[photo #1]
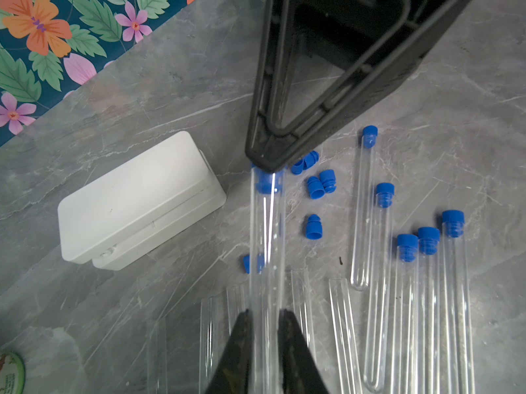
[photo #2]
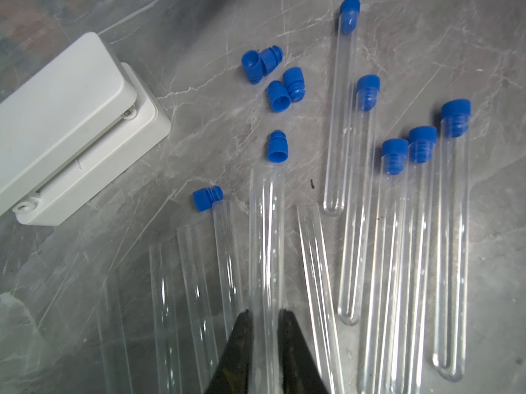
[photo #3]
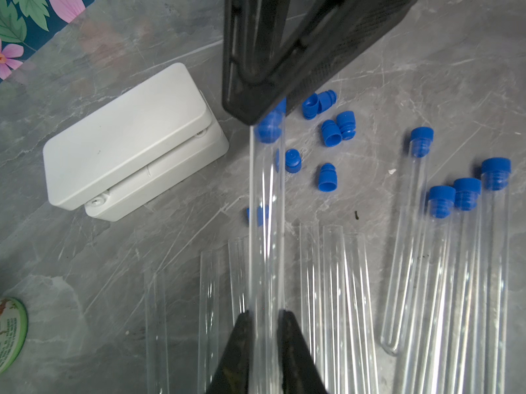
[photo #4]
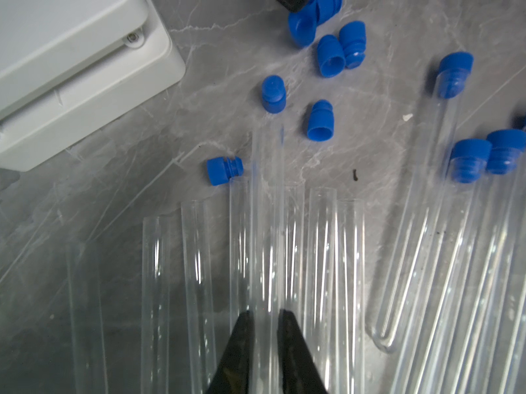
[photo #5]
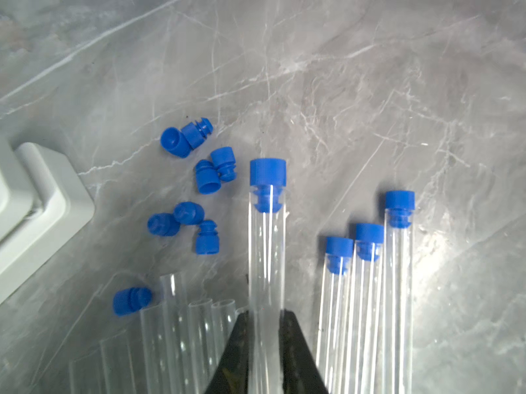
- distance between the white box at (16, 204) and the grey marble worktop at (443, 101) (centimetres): 27
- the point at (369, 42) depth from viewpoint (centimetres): 16
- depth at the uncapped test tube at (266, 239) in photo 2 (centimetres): 16
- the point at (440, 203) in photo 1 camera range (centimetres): 20
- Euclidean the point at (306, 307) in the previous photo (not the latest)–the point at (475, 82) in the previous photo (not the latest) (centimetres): 16
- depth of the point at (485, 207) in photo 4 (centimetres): 12
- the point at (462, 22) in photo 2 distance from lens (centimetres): 16
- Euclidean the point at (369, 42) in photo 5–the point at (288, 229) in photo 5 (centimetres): 14
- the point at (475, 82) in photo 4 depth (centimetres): 13
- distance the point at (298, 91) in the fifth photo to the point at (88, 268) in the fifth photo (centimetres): 20
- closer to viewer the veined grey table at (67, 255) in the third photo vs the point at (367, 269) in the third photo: point at (367, 269) in the third photo
